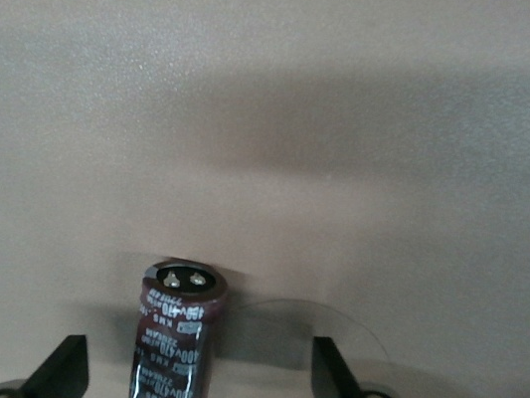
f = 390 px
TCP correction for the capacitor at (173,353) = Left: 0.01 m; up: 0.02 m.
